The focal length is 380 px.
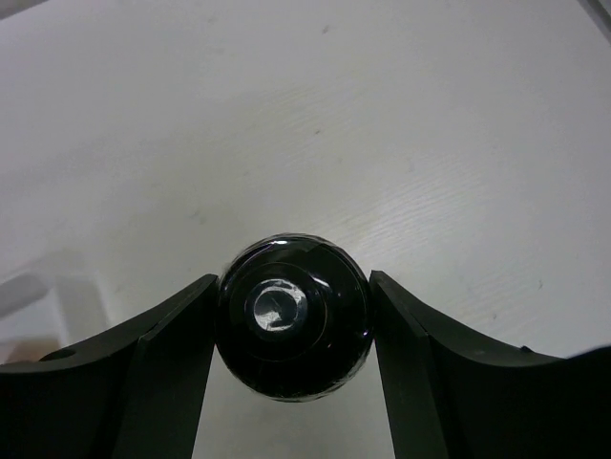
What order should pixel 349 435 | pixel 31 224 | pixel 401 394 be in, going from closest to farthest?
pixel 401 394 < pixel 349 435 < pixel 31 224

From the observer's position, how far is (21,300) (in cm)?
25.7

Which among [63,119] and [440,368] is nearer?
[440,368]

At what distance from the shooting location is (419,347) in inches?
3.29

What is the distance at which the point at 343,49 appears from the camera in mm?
299

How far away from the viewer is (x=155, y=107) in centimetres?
29.8

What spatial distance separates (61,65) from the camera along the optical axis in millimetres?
314

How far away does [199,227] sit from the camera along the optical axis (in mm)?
272

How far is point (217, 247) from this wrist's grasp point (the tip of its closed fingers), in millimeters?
133

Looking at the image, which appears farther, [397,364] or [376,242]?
[376,242]

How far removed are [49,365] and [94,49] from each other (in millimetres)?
340

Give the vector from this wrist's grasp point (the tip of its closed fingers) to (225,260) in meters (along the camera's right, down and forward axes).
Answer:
(-0.052, 0.000, 0.116)

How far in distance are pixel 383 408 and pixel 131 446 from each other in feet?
0.63

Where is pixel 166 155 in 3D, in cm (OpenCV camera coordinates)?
(-10.8, -5.9, 28.7)

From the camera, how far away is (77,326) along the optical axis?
0.26 meters

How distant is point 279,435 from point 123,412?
0.626 feet

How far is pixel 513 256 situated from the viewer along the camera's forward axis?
252mm

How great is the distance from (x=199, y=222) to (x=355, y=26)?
201 millimetres

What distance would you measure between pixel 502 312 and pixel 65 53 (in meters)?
0.40

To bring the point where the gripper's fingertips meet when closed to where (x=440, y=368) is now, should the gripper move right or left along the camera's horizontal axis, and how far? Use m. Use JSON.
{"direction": "right", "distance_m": 0.030}

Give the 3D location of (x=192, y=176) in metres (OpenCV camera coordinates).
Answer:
(-0.086, -0.042, 0.282)

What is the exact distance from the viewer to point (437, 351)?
7.3 centimetres

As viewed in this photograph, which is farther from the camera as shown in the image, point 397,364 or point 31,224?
point 31,224

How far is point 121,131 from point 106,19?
0.366 ft

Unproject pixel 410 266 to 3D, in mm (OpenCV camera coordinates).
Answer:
(70, 23, 255)

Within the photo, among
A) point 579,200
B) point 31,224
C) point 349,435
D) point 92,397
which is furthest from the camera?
point 31,224

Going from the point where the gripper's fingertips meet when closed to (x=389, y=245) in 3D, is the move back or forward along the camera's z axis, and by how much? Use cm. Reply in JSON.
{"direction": "forward", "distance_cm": 11.0}
